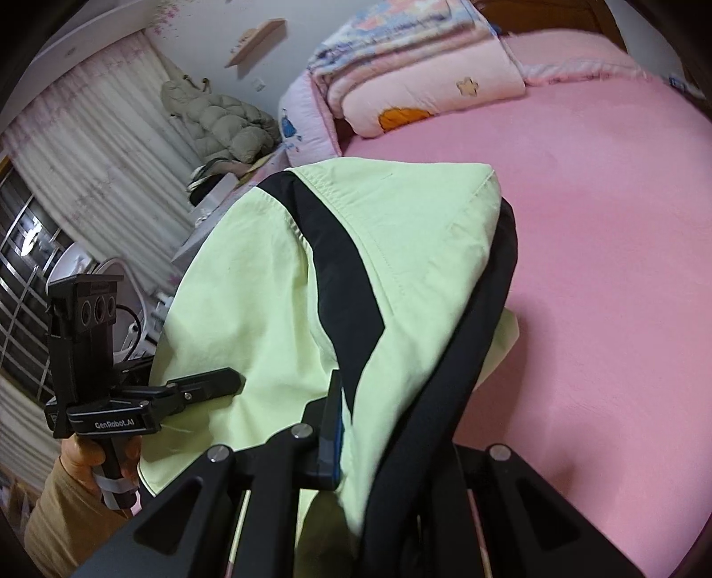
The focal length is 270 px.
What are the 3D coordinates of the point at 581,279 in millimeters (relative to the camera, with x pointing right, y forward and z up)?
(248, 224, 29)

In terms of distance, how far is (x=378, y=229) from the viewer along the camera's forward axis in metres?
0.134

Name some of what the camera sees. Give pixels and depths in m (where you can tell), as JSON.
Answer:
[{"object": "curtain", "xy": [89, 147]}, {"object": "puffy jacket", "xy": [223, 125], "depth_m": 1.063}]

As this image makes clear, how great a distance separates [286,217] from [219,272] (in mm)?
70

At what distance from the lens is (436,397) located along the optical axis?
7.2 centimetres

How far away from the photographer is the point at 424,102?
0.641 metres

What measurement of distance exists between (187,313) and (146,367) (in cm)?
6.0

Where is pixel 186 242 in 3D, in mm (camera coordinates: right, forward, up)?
(-939, 1254, 349)

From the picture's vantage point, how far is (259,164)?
1.149m

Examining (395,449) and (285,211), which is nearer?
(395,449)

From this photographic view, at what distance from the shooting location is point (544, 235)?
0.921ft

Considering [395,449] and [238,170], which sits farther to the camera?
[238,170]

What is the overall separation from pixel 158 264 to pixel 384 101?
1.437 meters

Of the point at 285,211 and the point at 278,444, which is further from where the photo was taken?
the point at 285,211

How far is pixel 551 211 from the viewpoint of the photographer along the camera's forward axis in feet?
0.956

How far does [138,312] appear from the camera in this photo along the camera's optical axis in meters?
0.937

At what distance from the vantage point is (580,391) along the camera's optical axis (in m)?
0.173

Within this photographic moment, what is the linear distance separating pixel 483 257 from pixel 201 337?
0.191 meters
